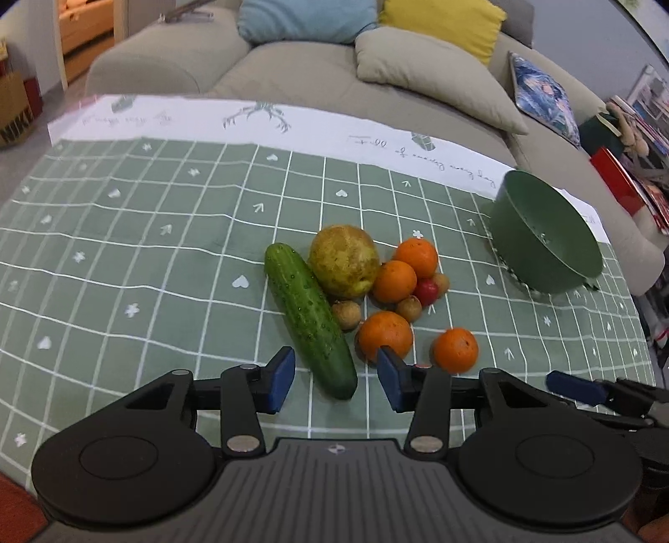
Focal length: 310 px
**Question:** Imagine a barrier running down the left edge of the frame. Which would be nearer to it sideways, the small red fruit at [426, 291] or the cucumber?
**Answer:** the cucumber

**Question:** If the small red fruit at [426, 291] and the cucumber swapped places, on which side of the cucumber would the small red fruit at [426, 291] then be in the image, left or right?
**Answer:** left

